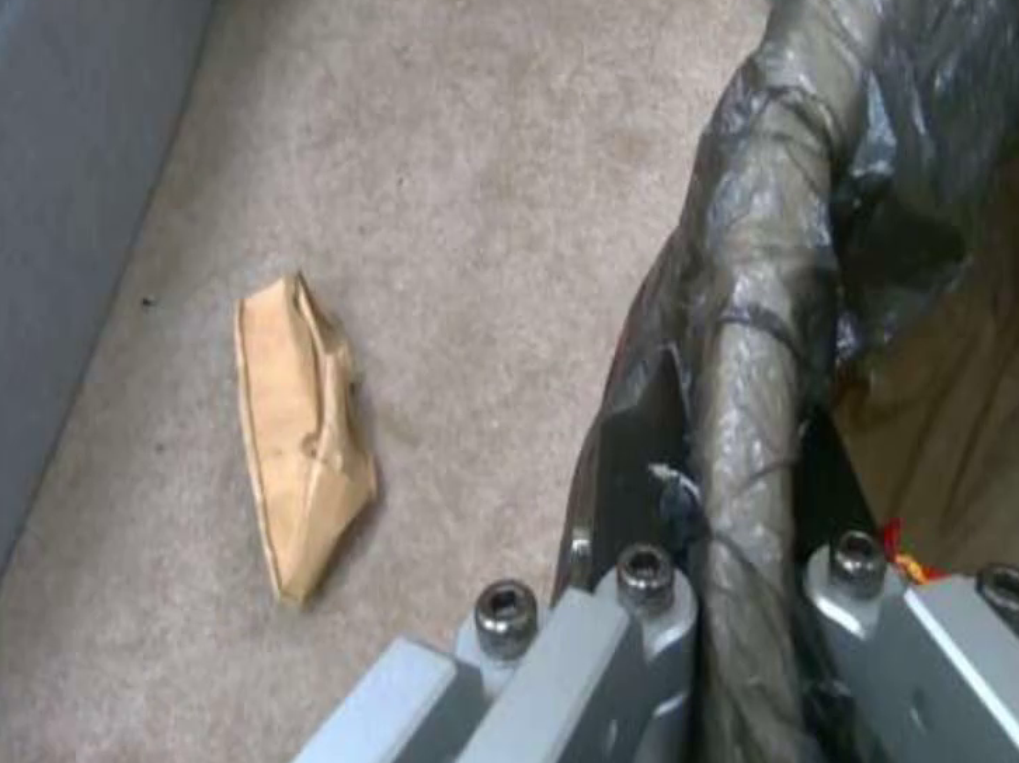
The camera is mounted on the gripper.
* **the brown paper bag width (inches):** 3
* **lens-to-brown paper bag distance (inches):** 19
